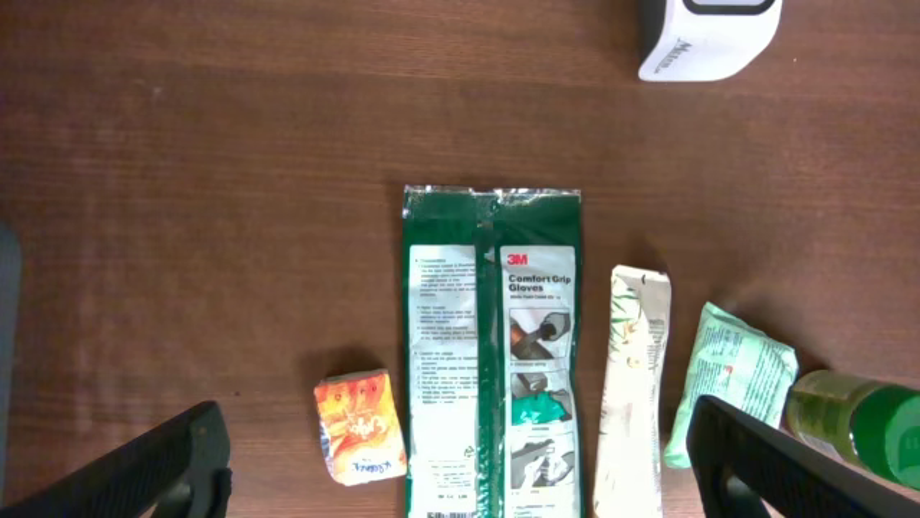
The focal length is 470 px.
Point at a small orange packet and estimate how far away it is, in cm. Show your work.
Pixel: (360, 419)
Edge pixels: (349, 374), (370, 481)
Span in pixels = √((370 − 349)² + (481 − 374)²) = 109 px
Real span ≈ 7.7 cm
Distance from the camera = focal length × real span ÷ span in pixels = 470 × 7.7 ÷ 109 = 33.2 cm
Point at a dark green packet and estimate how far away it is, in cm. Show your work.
Pixel: (490, 242)
Edge pixels: (406, 353), (576, 350)
Span in pixels = √((576 − 406)² + (353 − 350)²) = 170 px
Real span ≈ 13.0 cm
Distance from the camera = focal length × real span ÷ span in pixels = 470 × 13.0 ÷ 170 = 35.9 cm
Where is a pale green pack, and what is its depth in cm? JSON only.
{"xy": [742, 369], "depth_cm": 35.2}
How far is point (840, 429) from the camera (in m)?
0.34
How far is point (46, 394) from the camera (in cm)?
33.2
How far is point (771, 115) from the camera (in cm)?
40.6
